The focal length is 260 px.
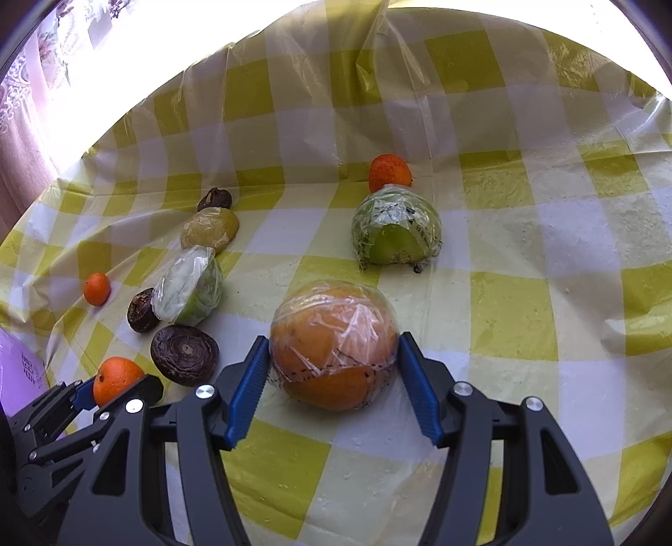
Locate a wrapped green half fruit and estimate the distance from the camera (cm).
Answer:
[397, 231], 14.1 cm

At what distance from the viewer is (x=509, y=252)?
14.4 cm

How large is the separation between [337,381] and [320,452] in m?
0.04

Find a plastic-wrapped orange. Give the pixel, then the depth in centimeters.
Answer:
(334, 349), 9.6 centimeters

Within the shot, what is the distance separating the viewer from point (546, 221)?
0.438ft

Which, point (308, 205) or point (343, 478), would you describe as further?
point (308, 205)

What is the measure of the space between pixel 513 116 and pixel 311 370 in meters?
0.23

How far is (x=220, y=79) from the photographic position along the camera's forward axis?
7.15 inches

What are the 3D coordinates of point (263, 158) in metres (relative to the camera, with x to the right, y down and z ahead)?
(-0.072, -0.120, 0.237)

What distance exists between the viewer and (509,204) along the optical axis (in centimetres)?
15.6

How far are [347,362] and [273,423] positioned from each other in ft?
0.19

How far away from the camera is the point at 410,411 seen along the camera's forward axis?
0.10 metres

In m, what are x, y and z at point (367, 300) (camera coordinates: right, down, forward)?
(0.014, 0.010, 0.110)

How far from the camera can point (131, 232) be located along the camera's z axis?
0.813 ft

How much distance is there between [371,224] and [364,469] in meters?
0.13

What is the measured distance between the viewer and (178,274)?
0.506 feet

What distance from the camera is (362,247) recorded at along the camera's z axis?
0.16m

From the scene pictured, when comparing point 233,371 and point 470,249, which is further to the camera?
point 470,249

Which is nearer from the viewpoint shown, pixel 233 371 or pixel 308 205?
pixel 233 371
